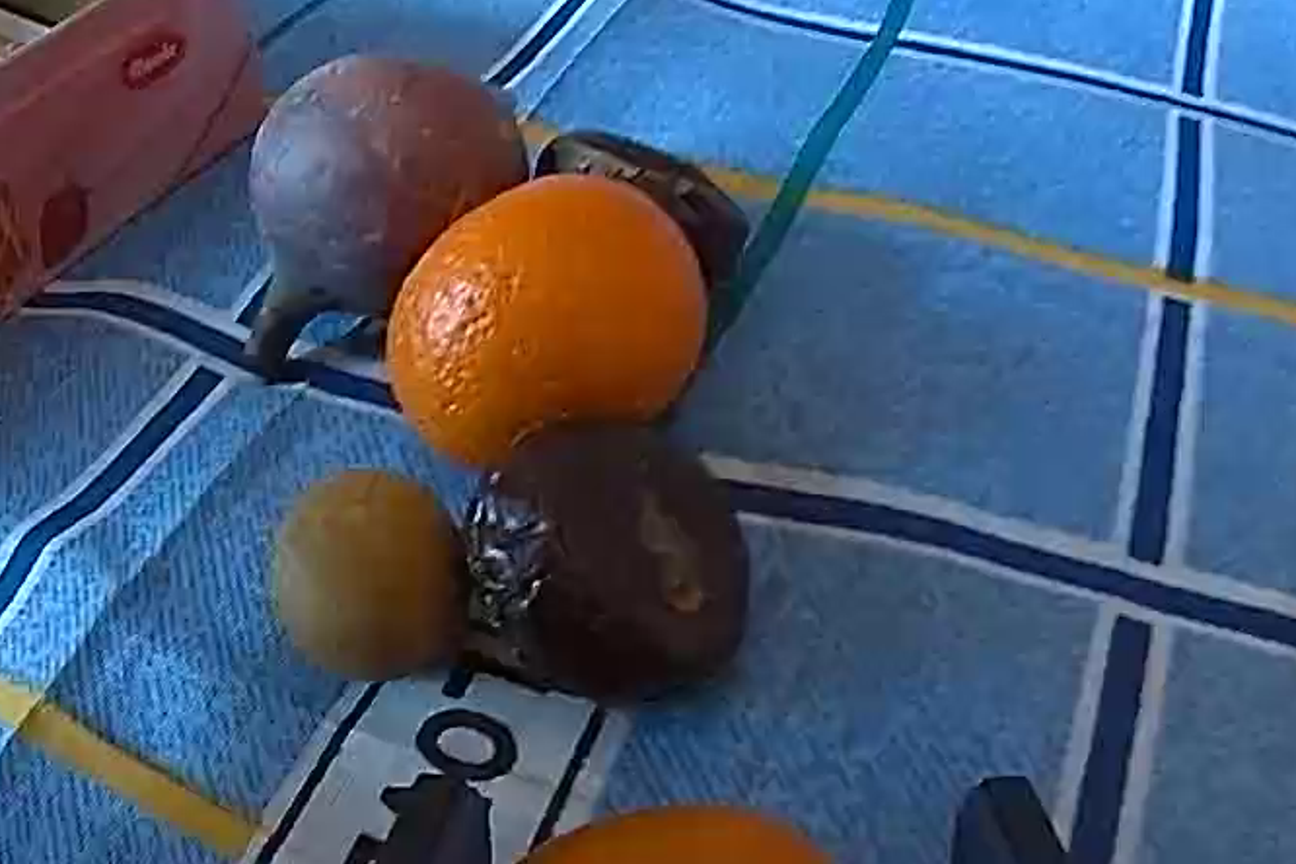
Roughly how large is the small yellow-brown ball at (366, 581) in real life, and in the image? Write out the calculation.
True span ≈ 2.6 cm
Edge pixels: (366, 469), (366, 680)
Span in the image = 680 - 469 = 211 px
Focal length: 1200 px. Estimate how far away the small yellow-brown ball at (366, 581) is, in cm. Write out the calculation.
Distance from the camera = focal length × true span / span in the image = 1200 × 2.6 / 211 = 14.8 cm
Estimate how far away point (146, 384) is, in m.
0.190
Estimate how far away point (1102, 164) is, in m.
0.240
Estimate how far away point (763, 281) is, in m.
0.209
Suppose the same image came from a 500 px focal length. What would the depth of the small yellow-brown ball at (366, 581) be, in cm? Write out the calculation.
Distance from the camera = focal length × true span / span in the image = 500 × 2.6 / 211 = 6.2 cm
